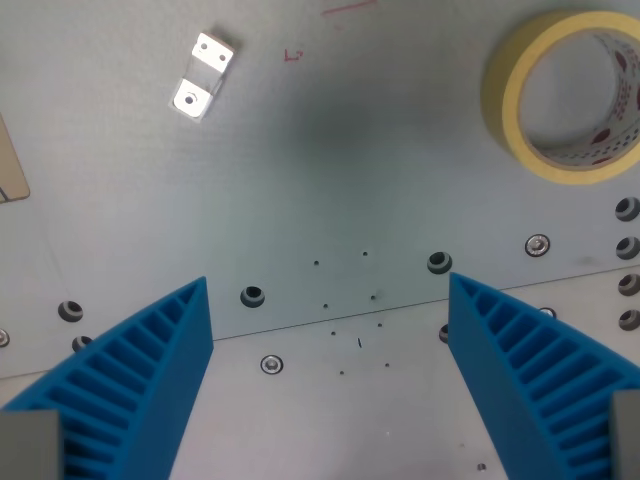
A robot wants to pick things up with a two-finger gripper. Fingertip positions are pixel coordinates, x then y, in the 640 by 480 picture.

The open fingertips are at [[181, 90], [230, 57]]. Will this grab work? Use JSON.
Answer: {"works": false, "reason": "too_narrow"}

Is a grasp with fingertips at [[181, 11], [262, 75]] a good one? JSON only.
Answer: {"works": true}

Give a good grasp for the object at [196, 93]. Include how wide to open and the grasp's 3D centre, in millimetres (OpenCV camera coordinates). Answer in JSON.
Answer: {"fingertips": [[173, 56], [237, 93]], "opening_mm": 44, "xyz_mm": [-74, -107, 381]}

